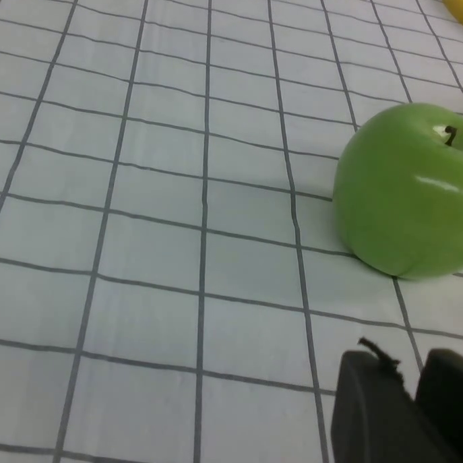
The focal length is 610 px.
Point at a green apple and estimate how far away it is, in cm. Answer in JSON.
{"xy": [426, 176], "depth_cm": 25.9}
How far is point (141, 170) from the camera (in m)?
0.320
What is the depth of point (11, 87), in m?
0.347
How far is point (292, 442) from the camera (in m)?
0.229
